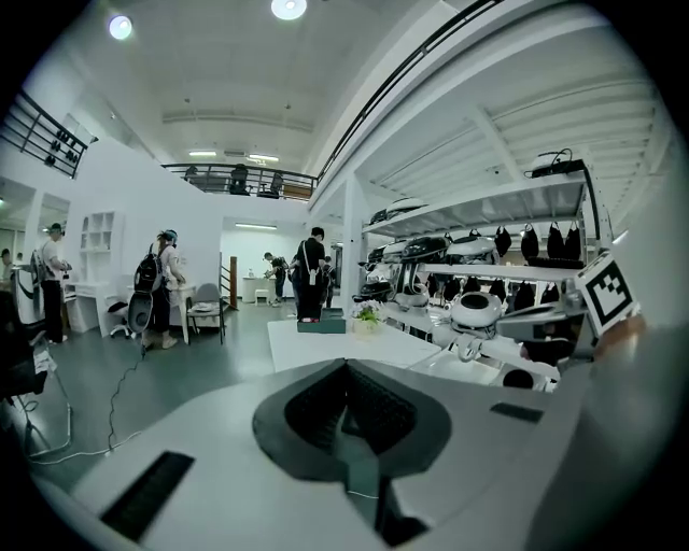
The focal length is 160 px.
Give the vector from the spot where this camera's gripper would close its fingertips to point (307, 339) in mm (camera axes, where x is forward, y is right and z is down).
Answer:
(665, -189, 262)

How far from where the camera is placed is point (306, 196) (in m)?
4.307

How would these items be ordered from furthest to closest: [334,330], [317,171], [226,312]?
[317,171] > [226,312] > [334,330]

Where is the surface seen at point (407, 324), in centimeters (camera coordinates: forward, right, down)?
(124.2, 52.0, 38.8)

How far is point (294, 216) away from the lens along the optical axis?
13.828ft

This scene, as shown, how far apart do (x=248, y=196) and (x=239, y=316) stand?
2.991 meters

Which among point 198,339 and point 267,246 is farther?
point 267,246

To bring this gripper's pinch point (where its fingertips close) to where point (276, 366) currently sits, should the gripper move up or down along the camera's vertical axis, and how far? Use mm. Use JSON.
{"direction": "down", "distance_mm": 273}

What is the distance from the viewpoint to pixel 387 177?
7.682 feet

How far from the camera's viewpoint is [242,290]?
4422 mm

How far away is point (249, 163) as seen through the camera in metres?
5.640

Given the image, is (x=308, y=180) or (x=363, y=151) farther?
(x=308, y=180)

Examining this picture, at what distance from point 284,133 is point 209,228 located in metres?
5.453

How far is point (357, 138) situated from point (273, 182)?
334.6cm

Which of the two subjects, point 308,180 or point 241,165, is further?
point 308,180

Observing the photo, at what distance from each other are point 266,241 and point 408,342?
17.095ft

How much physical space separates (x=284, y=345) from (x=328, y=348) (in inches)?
7.97

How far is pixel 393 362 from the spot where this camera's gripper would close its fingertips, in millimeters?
584

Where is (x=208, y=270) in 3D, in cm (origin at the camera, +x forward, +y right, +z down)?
(213.7, -213.3, -9.8)

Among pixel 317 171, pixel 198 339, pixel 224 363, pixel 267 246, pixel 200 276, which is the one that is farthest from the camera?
pixel 317 171

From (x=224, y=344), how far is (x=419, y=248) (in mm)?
2661

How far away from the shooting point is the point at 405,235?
1.974m

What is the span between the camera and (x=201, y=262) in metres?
2.075

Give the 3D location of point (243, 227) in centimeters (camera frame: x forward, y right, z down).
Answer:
(457.7, -315.7, -156.7)

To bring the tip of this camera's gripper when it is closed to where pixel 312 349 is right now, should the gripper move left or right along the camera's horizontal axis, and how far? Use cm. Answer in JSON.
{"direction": "left", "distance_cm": 14.4}

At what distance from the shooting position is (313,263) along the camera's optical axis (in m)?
2.268

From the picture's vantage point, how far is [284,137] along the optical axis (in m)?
5.005
